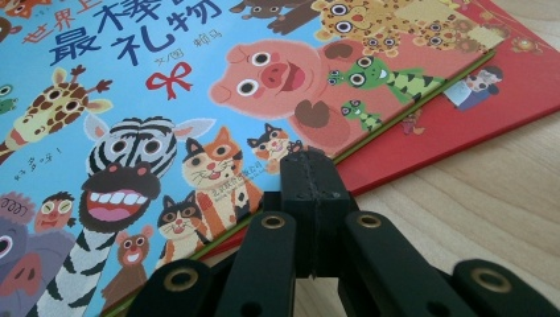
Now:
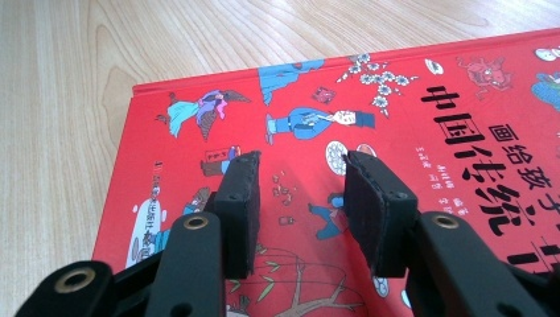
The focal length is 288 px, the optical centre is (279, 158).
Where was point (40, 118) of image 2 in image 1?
out of view
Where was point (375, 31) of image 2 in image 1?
out of view
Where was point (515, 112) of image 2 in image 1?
out of view
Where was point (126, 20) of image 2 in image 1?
out of view
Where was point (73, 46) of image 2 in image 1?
out of view
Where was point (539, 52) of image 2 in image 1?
out of view
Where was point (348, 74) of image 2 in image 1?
out of view
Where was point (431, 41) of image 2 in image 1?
out of view
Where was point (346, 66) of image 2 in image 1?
out of view
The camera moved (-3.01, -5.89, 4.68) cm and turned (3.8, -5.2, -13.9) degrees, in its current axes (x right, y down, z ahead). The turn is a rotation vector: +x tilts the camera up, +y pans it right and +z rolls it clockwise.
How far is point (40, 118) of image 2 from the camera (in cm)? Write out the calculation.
Match in image 1: out of view, so can't triangulate
Depth: about 16.6 cm
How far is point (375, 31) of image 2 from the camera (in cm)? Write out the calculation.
Match in image 1: out of view, so can't triangulate
Depth: about 18.7 cm
